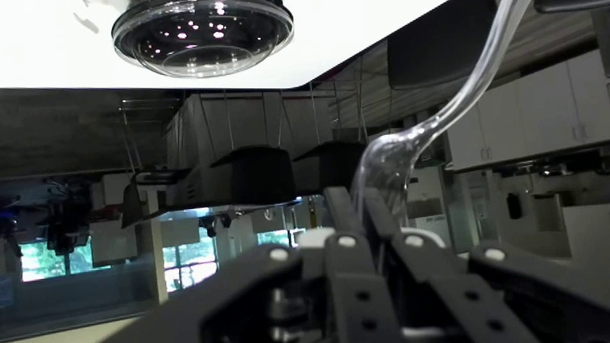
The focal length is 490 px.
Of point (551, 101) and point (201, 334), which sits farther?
point (551, 101)

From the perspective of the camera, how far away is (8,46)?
83.7 cm

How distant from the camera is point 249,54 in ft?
2.528

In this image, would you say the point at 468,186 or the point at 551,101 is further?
the point at 468,186

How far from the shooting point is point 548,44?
4130mm

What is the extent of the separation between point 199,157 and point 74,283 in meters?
4.294

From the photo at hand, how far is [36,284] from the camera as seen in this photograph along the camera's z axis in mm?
6421

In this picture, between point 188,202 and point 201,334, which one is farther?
point 188,202

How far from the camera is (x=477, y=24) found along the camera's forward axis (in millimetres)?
1165

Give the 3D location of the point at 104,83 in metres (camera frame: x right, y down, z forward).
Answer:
(-0.477, -0.209, 1.120)

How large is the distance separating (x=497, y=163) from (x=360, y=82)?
1.689 m

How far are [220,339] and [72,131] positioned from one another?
5.278 metres

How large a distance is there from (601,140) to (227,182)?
284.7 cm

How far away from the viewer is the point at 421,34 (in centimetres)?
135.6

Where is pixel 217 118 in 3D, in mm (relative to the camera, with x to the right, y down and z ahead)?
(-658, -397, 3594)

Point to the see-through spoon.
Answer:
(431, 126)

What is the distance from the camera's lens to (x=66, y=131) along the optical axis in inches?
187.73

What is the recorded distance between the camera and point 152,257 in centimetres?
701.5
